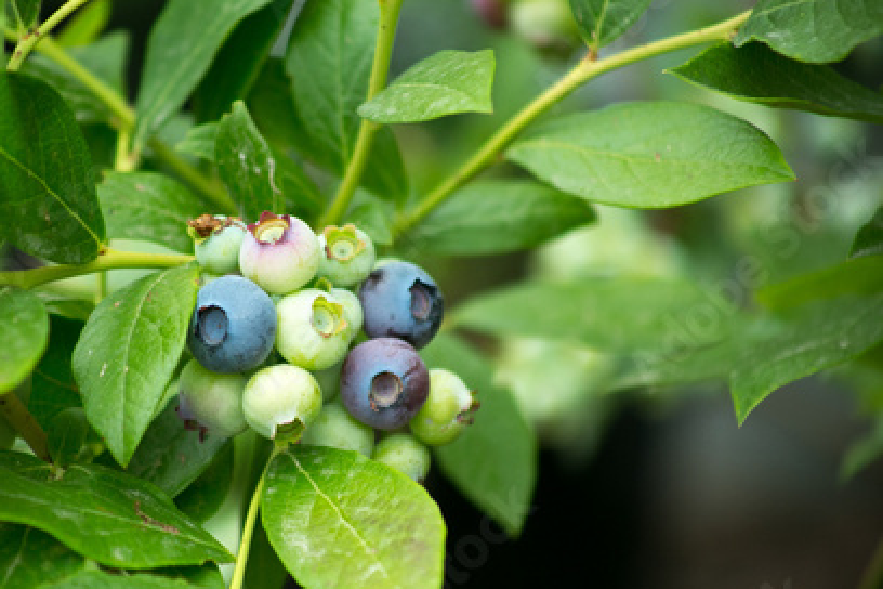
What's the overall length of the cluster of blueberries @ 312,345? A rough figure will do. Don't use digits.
Fifty-one millimetres.

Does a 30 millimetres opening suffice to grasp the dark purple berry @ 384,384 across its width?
Yes.

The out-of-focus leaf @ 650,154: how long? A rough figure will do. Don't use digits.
Forty-five millimetres.

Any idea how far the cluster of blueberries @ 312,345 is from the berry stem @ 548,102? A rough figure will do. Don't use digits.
Sixty-seven millimetres.

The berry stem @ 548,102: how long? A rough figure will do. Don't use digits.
Seventy-one millimetres.

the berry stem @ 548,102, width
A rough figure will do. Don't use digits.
Three millimetres.

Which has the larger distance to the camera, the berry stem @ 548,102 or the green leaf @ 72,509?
The berry stem.

